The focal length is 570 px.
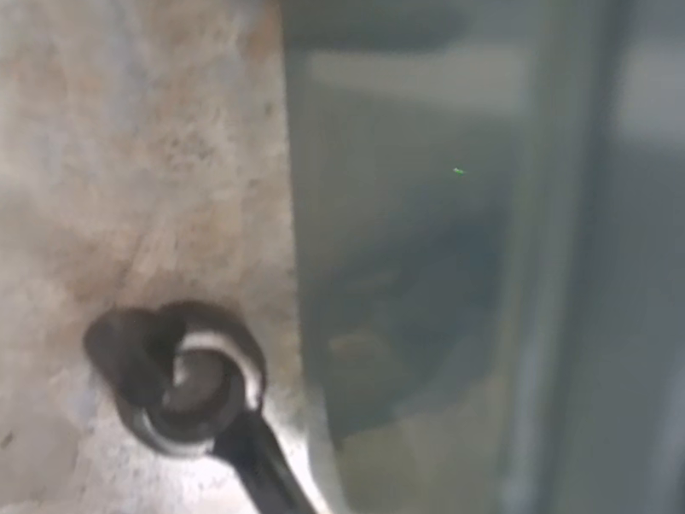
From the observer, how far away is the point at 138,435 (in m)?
0.072

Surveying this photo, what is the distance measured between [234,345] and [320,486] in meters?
0.032

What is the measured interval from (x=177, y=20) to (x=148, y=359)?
0.121ft

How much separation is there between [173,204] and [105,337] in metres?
0.018

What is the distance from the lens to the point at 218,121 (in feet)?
0.232

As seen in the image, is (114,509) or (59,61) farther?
(114,509)

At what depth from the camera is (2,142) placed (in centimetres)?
5.8

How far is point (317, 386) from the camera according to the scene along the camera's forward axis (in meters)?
0.084

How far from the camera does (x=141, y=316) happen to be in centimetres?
7.1

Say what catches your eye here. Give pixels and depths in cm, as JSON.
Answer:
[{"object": "black wing nut", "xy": [187, 391], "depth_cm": 7.6}]

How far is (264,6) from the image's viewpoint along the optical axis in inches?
2.74

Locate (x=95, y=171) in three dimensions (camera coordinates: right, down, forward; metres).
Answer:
(-0.029, -0.010, 0.065)

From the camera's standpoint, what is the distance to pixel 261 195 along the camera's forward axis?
76 mm

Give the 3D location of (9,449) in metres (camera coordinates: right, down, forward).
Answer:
(-0.045, 0.025, 0.069)

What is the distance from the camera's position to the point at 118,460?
7.8cm
